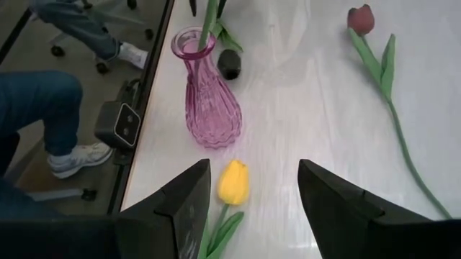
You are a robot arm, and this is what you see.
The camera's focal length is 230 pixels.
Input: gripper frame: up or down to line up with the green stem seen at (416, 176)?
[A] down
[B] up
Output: [A]
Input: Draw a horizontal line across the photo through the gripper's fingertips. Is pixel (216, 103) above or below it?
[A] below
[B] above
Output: [B]
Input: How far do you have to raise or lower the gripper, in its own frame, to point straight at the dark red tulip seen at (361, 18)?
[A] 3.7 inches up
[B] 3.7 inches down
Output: [A]
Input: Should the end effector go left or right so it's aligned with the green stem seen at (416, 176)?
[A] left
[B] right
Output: [B]
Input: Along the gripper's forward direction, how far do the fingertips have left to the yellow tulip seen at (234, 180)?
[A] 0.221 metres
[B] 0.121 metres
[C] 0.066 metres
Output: [B]
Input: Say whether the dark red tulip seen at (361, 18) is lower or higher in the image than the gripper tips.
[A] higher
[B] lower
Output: [A]
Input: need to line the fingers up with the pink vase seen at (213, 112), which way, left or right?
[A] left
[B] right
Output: [A]
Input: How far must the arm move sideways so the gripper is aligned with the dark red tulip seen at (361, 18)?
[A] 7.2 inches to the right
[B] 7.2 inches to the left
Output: [A]
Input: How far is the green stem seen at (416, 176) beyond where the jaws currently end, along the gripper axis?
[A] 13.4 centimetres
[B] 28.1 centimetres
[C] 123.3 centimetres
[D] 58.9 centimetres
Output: [A]
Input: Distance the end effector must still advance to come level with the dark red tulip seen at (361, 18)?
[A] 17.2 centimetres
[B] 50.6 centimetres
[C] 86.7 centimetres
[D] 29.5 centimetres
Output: [D]
